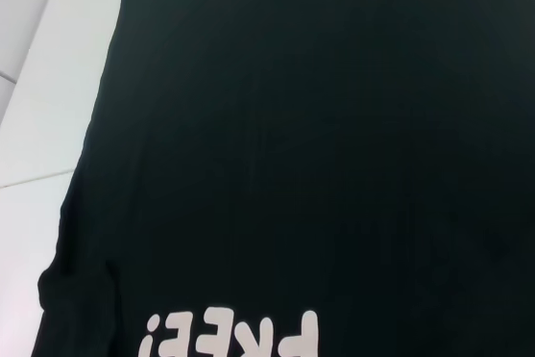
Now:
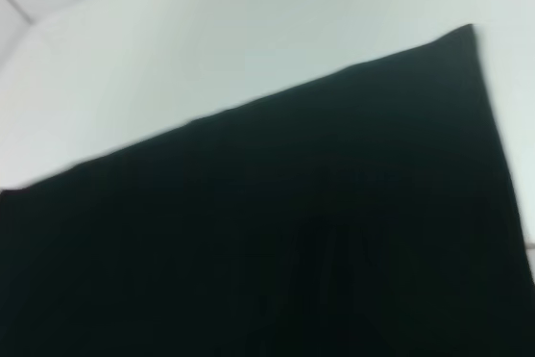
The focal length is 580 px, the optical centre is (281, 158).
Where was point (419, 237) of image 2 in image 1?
[499, 48]
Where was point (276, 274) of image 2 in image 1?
[361, 102]
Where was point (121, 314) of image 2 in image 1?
[228, 152]
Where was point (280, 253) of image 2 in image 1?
[364, 83]
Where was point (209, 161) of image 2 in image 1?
[288, 5]
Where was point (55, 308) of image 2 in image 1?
[171, 154]
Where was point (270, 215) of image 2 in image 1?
[351, 48]
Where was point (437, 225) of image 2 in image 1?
[518, 35]
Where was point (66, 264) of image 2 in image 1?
[174, 116]
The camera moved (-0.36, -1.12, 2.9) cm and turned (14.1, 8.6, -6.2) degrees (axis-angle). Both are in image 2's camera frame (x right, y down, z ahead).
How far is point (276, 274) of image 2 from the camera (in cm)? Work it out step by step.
Match in image 1: (361, 102)
Lens distortion: small
Without the rotation = (361, 102) rotated by (-14.1, -8.6, 6.2) degrees = (271, 250)
Parallax in y = 250 - 274 = -24 px
Pixels from centre = 250 - 158 = 92 px
Depth = (focal length · move down - pixels from centre · move ahead) / parallax = (580 · (-1.12) - 92 · 2.9) / (-24) = (-649.6 - 266.8) / (-24) = -916.4 / (-24) = 38.2 cm
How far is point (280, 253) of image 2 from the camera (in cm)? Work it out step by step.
Match in image 1: (364, 83)
Lens distortion: small
Without the rotation = (364, 83) rotated by (-14.1, -8.6, 6.2) degrees = (276, 231)
Parallax in y = 231 - 253 = -22 px
Pixels from centre = 231 - 158 = 73 px
Depth = (focal length · move down - pixels from centre · move ahead) / parallax = (580 · (-1.12) - 73 · 2.9) / (-22) = (-649.6 - 211.7) / (-22) = -861.3 / (-22) = 39.1 cm
